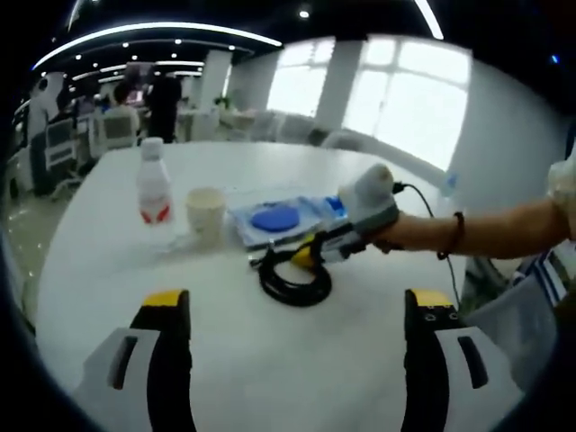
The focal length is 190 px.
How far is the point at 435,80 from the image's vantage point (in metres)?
1.490

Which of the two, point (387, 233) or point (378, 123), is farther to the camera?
point (378, 123)

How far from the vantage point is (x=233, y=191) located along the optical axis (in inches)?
18.87

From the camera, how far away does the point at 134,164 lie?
0.493m

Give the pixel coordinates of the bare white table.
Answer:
(270, 378)

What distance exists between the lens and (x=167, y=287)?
7.99 inches

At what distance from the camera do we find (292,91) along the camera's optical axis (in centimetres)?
343.2

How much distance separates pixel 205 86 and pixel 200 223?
5664mm

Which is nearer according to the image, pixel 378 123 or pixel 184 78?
pixel 378 123

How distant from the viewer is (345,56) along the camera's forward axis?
2329 mm

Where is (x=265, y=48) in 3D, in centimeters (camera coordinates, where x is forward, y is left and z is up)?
(357.7, 80.8, 423.9)

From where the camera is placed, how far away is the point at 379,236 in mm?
236

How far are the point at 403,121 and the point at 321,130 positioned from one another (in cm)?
114.4

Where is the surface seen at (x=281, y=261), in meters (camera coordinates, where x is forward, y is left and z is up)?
(0.302, 0.024, -0.081)

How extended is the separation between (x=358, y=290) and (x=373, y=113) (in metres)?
2.748

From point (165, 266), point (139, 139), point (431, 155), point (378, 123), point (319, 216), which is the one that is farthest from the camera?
point (378, 123)

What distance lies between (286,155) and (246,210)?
0.595 m

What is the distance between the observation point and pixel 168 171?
0.500 metres

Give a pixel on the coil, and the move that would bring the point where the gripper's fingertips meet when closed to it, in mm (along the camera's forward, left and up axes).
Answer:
[292, 281], offset (152, 2, -55)
